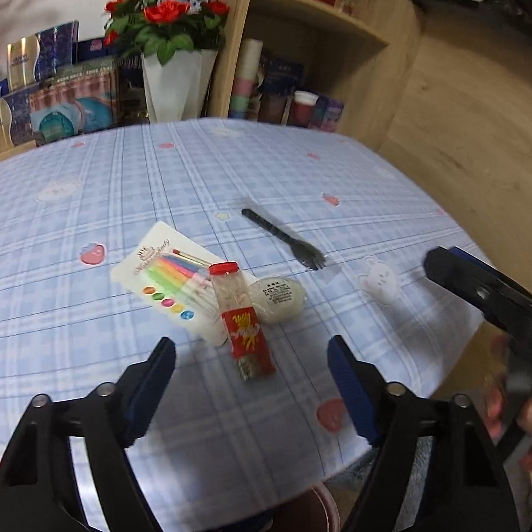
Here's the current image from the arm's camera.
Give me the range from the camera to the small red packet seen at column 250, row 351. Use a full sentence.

In this image, the depth of the small red packet seen at column 250, row 351 is roughly 15.3 cm.

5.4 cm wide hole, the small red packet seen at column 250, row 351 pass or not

yes

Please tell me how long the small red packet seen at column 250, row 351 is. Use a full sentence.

The span of the small red packet seen at column 250, row 351 along its longest direction is 4.6 cm.

